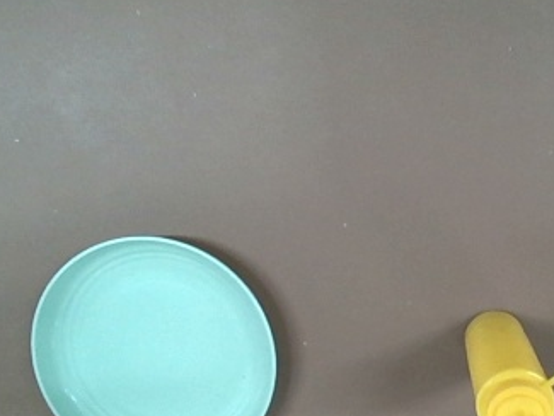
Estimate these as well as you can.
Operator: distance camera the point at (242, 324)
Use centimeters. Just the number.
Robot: 53.1
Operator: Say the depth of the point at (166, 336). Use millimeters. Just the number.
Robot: 549
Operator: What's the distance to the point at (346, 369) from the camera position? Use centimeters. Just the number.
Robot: 52.8
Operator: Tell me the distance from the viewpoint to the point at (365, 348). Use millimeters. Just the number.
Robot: 522
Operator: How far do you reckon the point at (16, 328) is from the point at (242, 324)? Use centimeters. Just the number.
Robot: 19.7
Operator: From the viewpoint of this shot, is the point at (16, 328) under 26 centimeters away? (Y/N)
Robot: N.
